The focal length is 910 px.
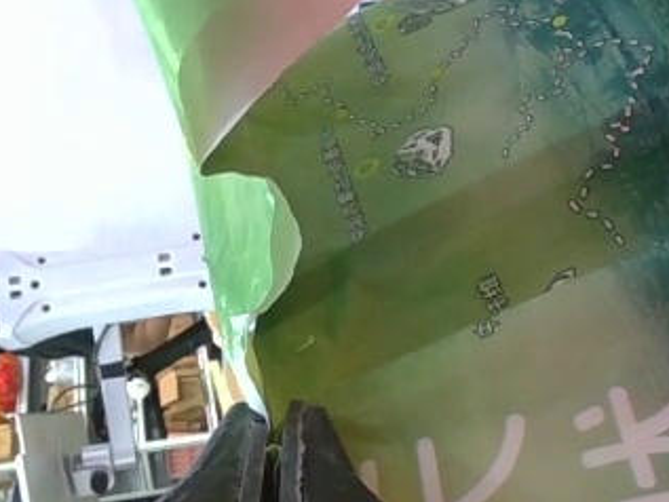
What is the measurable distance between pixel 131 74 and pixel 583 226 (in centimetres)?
79.8

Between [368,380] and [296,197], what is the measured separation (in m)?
0.036

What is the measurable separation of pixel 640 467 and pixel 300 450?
0.177ft

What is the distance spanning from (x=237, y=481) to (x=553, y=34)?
0.319 ft

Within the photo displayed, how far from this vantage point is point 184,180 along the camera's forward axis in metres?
0.981

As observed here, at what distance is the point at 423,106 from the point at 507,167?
0.019 m

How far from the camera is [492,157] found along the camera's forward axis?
153mm

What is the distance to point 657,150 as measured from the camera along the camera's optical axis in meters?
0.146

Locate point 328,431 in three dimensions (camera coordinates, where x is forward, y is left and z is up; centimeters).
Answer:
(12.4, 0.1, -2.5)

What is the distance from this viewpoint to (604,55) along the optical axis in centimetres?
15.3

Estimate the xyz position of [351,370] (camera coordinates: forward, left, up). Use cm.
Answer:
(14.7, -0.2, -1.9)

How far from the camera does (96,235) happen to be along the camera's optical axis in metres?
1.001

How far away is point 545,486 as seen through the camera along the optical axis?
13.5 centimetres

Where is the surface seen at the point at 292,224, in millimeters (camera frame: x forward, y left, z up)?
(160, 8, 4)

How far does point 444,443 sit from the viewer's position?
0.138m

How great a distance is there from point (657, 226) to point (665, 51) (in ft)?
0.096

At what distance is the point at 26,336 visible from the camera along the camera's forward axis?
0.610m

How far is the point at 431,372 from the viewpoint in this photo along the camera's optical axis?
0.472 ft
